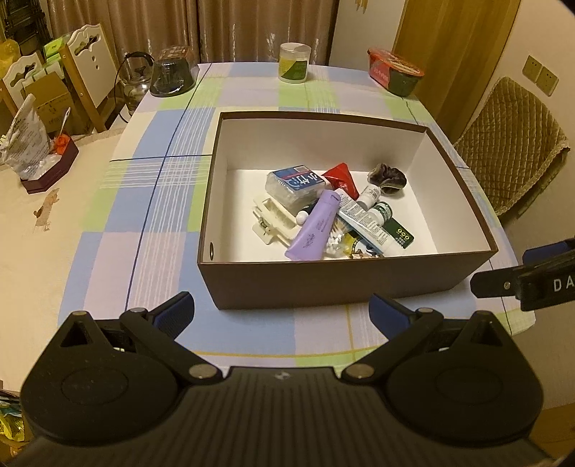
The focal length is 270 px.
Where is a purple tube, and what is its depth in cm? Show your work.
Location: (308, 245)
Endpoints: (305, 221), (328, 235)
Span in the image = √((328 - 305)² + (235 - 221)²) = 27 px
Actual span ≈ 3.4 cm
Distance = focal length · actual span / span in the image = 270 · 3.4 / 27 = 34.0 cm
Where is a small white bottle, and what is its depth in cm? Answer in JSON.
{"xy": [370, 195], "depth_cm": 39.6}
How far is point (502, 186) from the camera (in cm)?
72.2
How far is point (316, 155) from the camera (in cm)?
42.9
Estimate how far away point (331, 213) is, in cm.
34.7
